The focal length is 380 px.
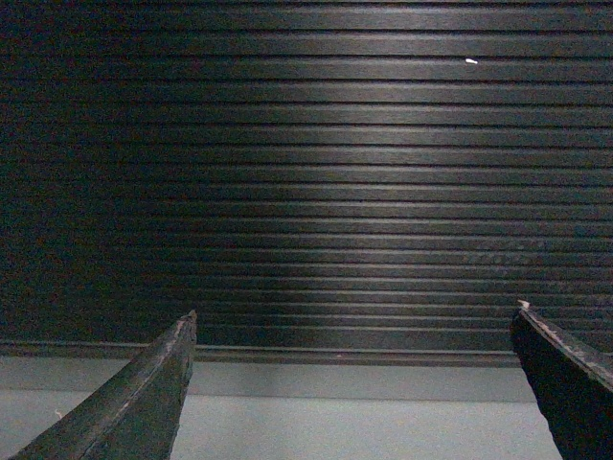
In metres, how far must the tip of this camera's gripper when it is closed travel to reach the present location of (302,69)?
0.343

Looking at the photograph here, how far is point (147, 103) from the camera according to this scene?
0.406 meters

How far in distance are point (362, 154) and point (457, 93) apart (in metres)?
0.114

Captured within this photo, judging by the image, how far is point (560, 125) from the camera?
40.8 centimetres

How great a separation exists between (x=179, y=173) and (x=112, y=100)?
0.329ft

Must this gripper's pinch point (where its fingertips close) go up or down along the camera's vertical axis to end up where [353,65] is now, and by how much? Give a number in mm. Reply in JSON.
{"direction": "up", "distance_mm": 194}

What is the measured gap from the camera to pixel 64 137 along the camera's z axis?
424mm

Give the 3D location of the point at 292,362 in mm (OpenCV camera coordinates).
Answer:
(-33, 194, 597)

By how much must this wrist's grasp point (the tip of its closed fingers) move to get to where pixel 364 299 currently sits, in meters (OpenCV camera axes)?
(0.061, 0.062, 0.428)

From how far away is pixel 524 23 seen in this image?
1.203 ft

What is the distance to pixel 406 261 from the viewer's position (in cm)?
49.7

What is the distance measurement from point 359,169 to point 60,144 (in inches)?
13.23

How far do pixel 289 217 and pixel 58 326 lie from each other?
1.246 feet

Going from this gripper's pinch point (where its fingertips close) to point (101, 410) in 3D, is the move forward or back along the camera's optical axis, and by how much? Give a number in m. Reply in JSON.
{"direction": "back", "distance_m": 0.033}

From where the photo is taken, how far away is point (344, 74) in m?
0.384

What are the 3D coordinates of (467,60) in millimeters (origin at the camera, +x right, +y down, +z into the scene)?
(152, -175, 378)

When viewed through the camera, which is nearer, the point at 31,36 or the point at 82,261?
the point at 31,36

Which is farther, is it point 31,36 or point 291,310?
point 291,310

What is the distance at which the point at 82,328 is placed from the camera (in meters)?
0.553

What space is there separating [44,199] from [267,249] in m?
0.274

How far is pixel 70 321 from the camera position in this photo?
548 millimetres

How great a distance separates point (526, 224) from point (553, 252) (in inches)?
2.26

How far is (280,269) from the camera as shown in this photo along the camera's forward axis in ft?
1.669

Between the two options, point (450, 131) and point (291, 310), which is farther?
point (291, 310)

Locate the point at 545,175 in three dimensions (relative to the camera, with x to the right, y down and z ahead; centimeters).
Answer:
(26.3, -7.1, 43.5)
